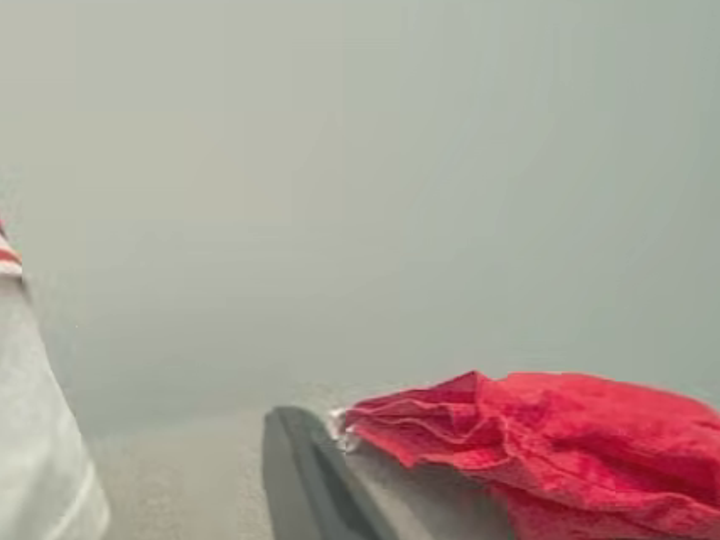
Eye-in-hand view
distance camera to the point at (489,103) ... 29.3 in
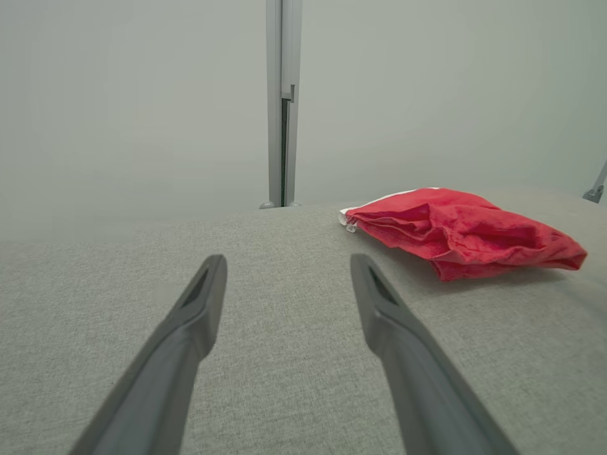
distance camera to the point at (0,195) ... 22.9 in
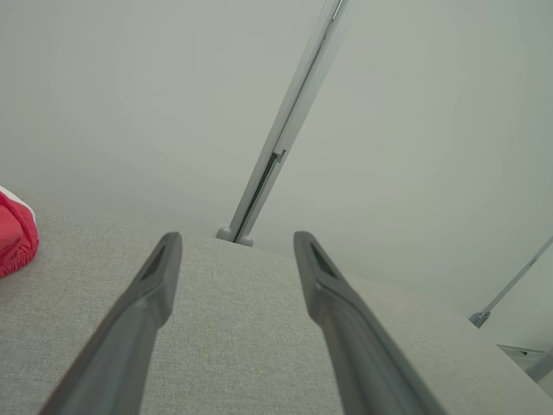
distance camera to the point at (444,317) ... 23.1 in
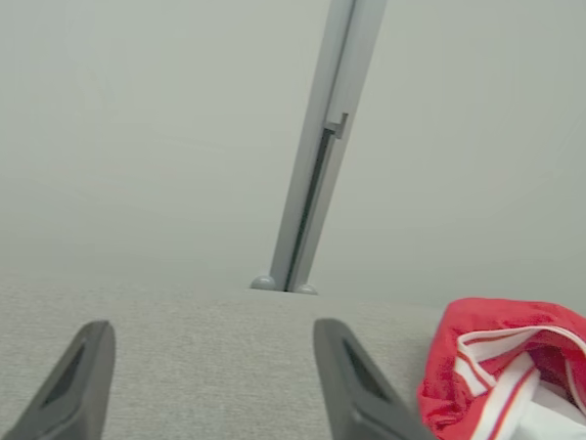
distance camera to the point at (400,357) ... 15.3 in
